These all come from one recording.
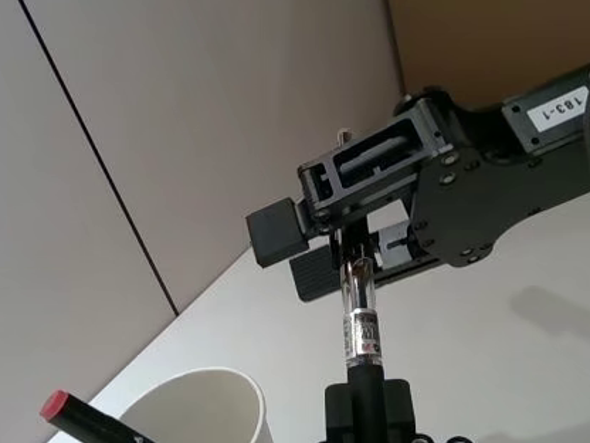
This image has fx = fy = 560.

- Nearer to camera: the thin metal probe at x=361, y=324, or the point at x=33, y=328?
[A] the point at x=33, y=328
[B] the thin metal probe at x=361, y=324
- [B]
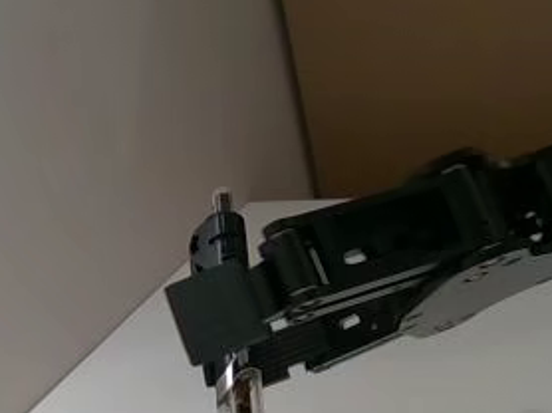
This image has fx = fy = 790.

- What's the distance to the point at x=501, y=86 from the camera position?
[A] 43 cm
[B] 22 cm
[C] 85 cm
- [C]
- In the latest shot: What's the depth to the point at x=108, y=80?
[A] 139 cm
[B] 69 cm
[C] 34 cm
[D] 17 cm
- [B]
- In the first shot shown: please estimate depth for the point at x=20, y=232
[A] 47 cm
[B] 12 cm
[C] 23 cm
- [A]
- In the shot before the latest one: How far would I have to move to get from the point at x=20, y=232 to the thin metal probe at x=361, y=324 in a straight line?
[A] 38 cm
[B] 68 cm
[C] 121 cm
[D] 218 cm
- [A]
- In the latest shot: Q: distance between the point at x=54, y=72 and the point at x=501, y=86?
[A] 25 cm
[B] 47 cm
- [B]
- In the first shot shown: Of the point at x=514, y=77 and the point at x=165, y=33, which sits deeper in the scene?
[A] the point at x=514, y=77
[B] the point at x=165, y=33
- [A]
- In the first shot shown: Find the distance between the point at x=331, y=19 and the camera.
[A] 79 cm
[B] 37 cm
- [A]
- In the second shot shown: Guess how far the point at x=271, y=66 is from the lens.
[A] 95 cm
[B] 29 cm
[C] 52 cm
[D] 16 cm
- [A]
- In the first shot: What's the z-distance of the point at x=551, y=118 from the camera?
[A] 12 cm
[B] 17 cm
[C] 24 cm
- [B]
